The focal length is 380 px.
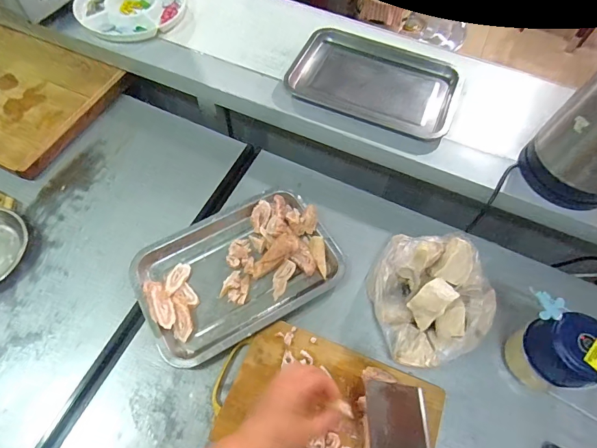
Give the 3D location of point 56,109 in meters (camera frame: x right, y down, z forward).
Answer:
(-0.461, -0.219, 0.728)

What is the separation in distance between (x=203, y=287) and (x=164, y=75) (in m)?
0.462

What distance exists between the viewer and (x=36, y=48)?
820 millimetres

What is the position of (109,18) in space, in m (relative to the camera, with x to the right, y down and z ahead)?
(-0.390, -0.424, 0.790)

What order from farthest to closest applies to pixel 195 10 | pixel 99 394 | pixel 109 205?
pixel 195 10 > pixel 109 205 > pixel 99 394

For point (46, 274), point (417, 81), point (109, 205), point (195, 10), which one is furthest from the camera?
point (195, 10)

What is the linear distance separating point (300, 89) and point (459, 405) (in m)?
0.584

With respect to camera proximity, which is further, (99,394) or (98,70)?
(98,70)

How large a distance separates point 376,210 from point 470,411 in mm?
361

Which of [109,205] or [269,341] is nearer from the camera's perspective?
[269,341]

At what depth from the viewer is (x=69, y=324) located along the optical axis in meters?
0.571

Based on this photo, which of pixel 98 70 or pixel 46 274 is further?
pixel 98 70

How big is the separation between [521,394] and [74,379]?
0.632m

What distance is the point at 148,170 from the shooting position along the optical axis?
72.7 centimetres

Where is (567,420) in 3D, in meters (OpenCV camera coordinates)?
(0.370, 0.271, 0.527)

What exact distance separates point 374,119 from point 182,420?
585 mm

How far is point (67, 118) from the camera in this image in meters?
0.723

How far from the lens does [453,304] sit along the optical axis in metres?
0.537

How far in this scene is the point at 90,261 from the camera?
24.31 inches

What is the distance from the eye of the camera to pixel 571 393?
21.47 inches

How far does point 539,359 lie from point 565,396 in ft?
0.363

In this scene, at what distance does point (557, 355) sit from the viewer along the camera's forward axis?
0.470 metres

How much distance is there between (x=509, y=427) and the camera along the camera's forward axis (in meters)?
0.523
